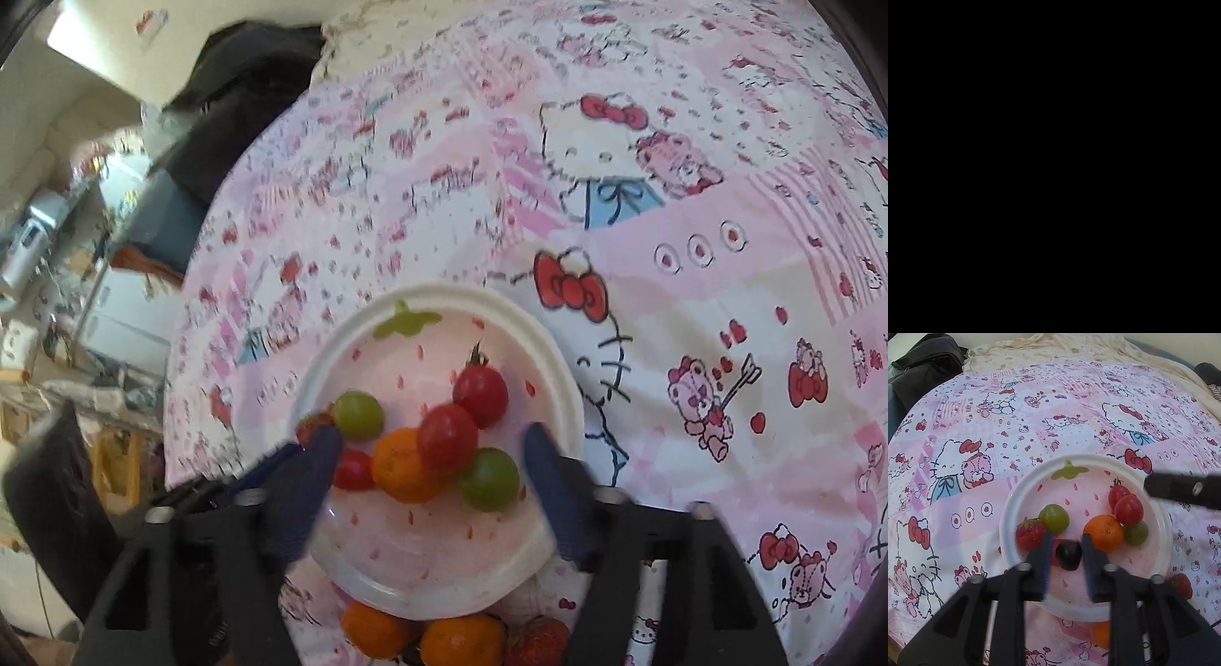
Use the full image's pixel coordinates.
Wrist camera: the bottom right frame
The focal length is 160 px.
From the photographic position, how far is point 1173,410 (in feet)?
1.000

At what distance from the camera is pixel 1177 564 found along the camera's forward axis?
0.477 ft

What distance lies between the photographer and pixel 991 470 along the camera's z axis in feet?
0.624

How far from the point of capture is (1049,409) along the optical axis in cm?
28.2

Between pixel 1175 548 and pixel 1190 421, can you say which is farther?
pixel 1190 421

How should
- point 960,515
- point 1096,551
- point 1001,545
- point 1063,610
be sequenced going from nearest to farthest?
point 1096,551, point 1063,610, point 1001,545, point 960,515

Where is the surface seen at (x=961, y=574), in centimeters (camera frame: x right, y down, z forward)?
(-11.0, 8.7, 14.6)

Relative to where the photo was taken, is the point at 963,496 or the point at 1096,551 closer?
the point at 1096,551

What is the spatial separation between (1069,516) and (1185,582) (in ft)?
0.552

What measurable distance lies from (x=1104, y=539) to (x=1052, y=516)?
57mm

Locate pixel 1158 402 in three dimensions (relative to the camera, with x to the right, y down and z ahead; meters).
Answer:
(0.296, -0.283, 0.318)

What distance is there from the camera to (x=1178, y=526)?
162mm

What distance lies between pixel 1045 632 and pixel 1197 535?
0.228 m

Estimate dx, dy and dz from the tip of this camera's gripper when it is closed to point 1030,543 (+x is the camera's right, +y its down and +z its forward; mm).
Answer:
(-32, 9, 14)

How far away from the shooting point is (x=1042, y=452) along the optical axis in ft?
0.699

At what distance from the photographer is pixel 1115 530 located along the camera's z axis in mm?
145

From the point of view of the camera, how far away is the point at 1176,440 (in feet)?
0.763

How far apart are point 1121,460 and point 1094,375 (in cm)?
36.9

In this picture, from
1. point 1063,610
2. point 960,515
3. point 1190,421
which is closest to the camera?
point 1063,610

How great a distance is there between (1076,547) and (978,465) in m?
0.167

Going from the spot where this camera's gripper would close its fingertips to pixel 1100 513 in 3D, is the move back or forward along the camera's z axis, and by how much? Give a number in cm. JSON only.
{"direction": "forward", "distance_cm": 6.0}

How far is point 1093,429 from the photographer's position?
23.4cm

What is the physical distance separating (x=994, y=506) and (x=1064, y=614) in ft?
0.447

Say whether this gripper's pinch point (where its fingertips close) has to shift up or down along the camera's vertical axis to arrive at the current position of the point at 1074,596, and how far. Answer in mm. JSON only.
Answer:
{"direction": "down", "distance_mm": 65}

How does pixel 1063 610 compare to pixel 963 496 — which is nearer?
pixel 1063 610

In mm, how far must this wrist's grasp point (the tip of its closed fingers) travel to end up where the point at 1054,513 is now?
38

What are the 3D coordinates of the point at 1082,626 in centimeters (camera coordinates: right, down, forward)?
(2.5, 12.9, 12.0)
